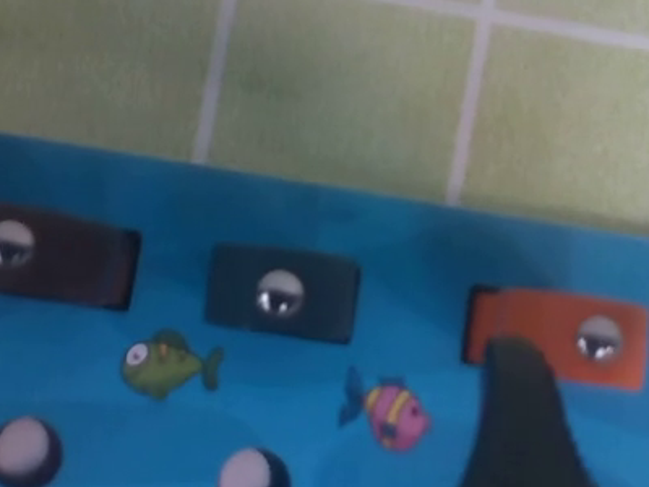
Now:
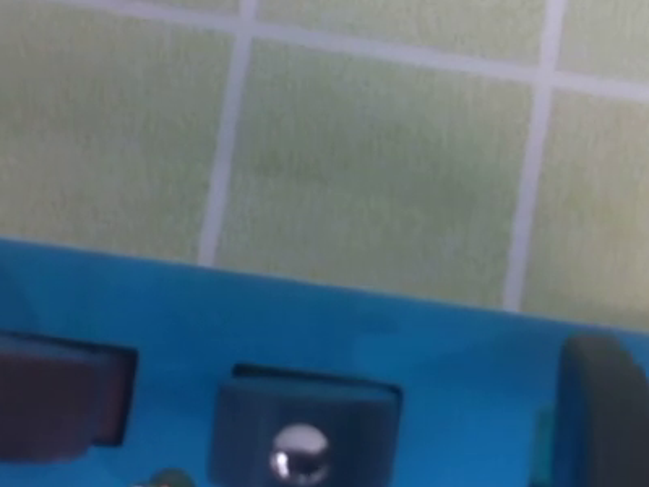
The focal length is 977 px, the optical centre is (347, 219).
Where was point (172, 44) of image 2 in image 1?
out of view
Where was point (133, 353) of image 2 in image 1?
[138, 234]
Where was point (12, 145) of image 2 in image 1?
[37, 60]
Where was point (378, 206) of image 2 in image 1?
[345, 119]
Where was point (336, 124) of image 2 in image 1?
[310, 49]
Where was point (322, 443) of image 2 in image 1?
[297, 285]
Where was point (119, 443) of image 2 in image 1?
[125, 308]
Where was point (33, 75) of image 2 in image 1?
[55, 1]
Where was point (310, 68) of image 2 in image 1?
[289, 2]
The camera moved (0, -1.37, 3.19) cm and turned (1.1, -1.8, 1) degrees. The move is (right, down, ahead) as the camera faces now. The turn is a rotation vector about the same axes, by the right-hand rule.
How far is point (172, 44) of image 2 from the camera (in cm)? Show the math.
Same point in image 1: out of view, so can't triangulate
Depth ≈ 16.1 cm
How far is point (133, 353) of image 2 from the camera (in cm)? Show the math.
Same point in image 1: (138, 234)
Lens distortion: small
Corrected for the turn = (138, 234) rotated by (-1.1, 1.8, -1) degrees = (170, 256)
Parallax in y = 256 - 353 = -97 px
Pixels from centre = 256 - 219 = 37 px
Depth = (focal length × move down - pixels from centre × move ahead) / parallax = (977 × (-1.37) - 37 × 3.19) / (-97) = (-1338.49 - 118.03) / (-97) = -1456.52 / (-97) = 15.0 cm
